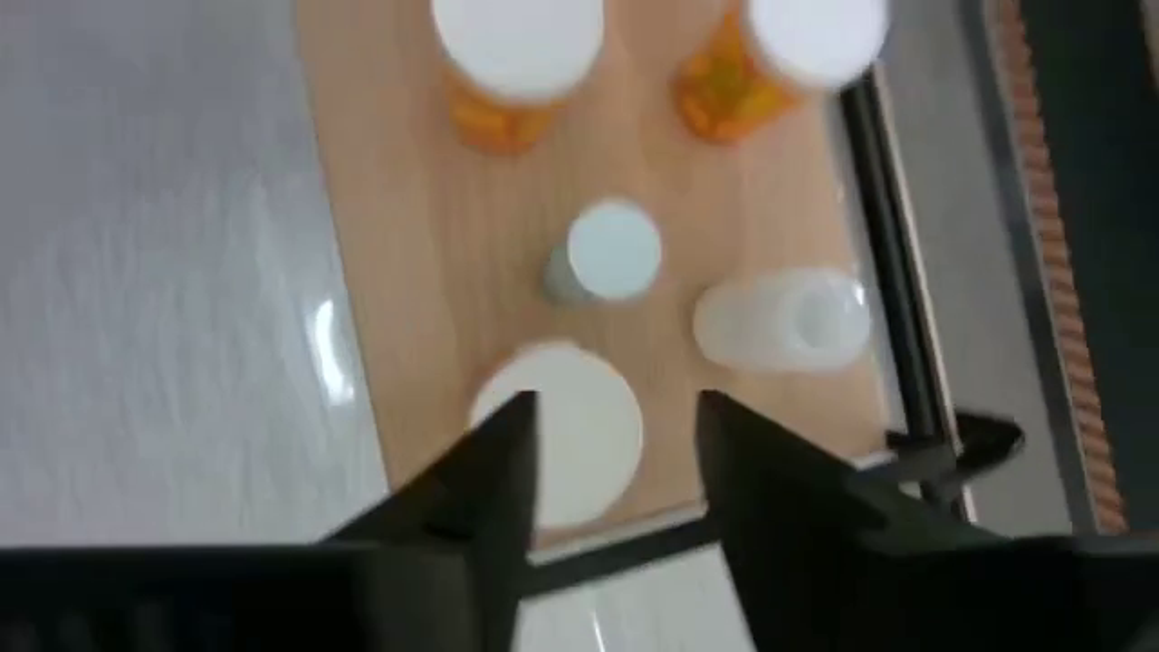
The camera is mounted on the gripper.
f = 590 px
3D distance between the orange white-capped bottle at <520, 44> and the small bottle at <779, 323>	10 centimeters.
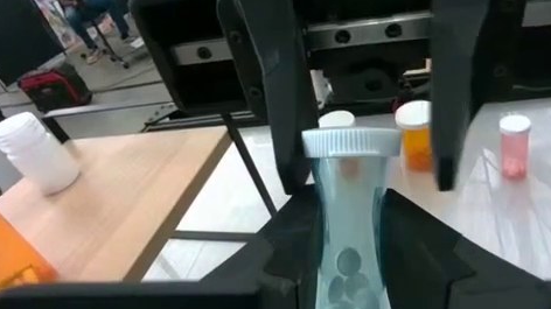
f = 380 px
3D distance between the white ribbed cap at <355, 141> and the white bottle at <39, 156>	29 centimeters.
